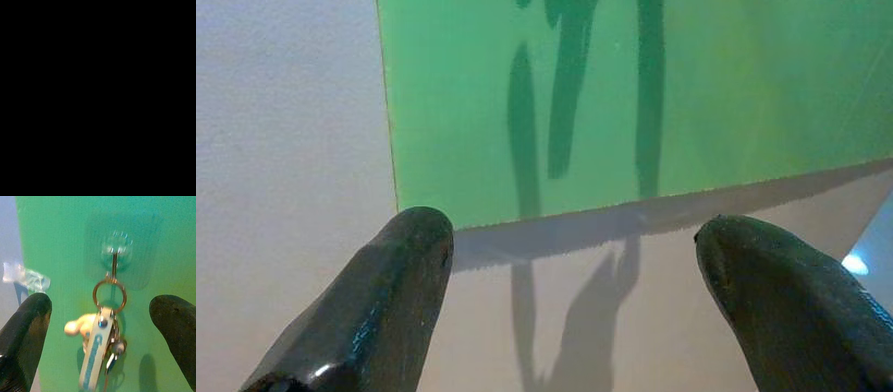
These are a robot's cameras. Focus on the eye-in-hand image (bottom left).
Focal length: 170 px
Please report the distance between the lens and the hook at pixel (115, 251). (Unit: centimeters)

13.6 cm

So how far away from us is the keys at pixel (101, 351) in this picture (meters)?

0.131 m

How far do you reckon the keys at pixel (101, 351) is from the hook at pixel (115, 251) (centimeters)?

8.1 cm

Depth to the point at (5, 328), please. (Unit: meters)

0.064 m

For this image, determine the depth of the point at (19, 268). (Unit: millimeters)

192 mm

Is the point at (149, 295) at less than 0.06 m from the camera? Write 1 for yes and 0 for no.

0

